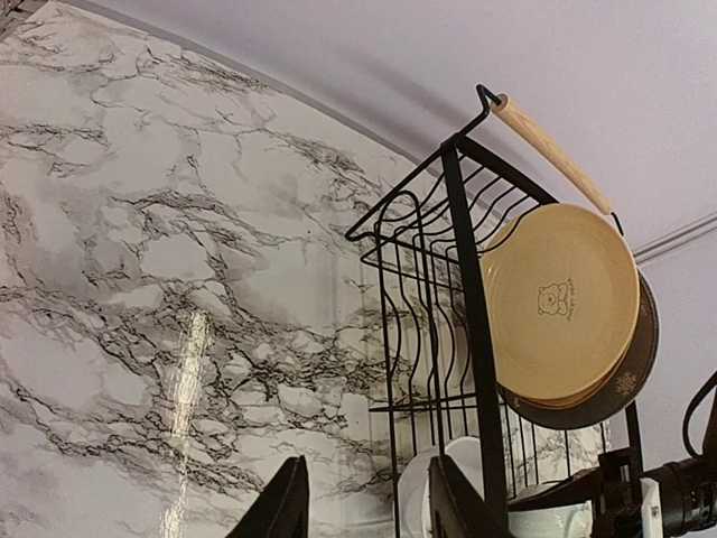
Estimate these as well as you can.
Comparing point x=127, y=209 with point x=428, y=24, the nearer to the camera is point x=127, y=209.
The z-distance from the camera to point x=677, y=114 is 40.4 centimeters.
The distance from the camera to point x=680, y=238 is 64.7 centimeters.
